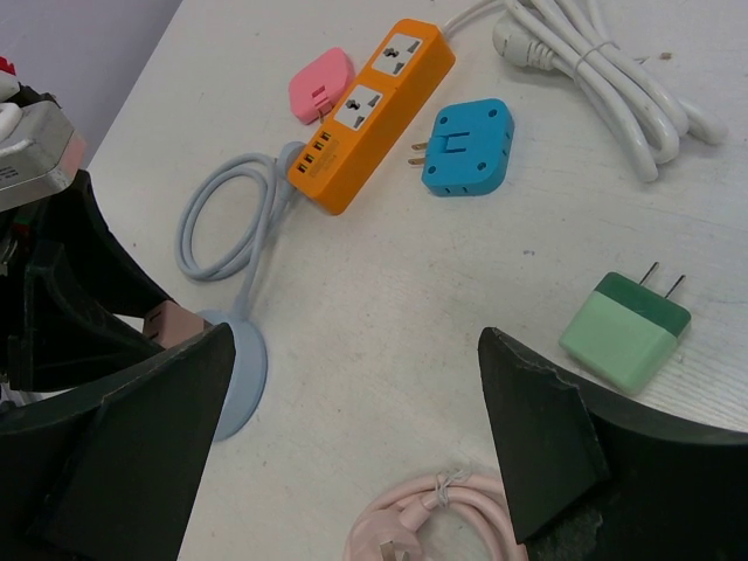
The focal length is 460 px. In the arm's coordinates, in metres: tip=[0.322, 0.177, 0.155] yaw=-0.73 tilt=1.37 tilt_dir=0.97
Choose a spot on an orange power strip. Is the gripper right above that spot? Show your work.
Orange power strip: at (411, 61)
Going straight down, the gripper lands at: (490, 408)
Error right in the image ≈ -0.020 m
Error up in the image ≈ 0.248 m
Image right, in the arm's axes = (cos(yaw), sin(yaw)) = (cos(-0.73), sin(-0.73)) = (0.745, -0.667)
Image up, in the arm's axes = (-sin(yaw), cos(yaw)) = (0.667, 0.745)
Move = error right × image right + error up × image up = -0.020 × (0.745, -0.667) + 0.248 × (0.667, 0.745) = (0.151, 0.198) m
Target = tip + move = (0.322, 0.177) + (0.151, 0.198) = (0.473, 0.375) m
Distance to move = √(0.151² + 0.198²) = 0.249 m
Lined up (within 0.02 m)? 0.249 ≥ 0.02, so no
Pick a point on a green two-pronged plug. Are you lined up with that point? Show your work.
Green two-pronged plug: at (624, 333)
Going straight down, the gripper lands at: (490, 408)
Error right in the image ≈ 0.075 m
Error up in the image ≈ 0.023 m
Image right, in the arm's axes = (cos(yaw), sin(yaw)) = (cos(-0.73), sin(-0.73)) = (0.745, -0.667)
Image up, in the arm's axes = (-sin(yaw), cos(yaw)) = (0.667, 0.745)
Move = error right × image right + error up × image up = 0.075 × (0.745, -0.667) + 0.023 × (0.667, 0.745) = (0.071, -0.033) m
Target = tip + move = (0.322, 0.177) + (0.071, -0.033) = (0.393, 0.144) m
Distance to move = √(0.071² + (-0.033)²) = 0.078 m
Lined up (within 0.02 m)? 0.078 ≥ 0.02, so no
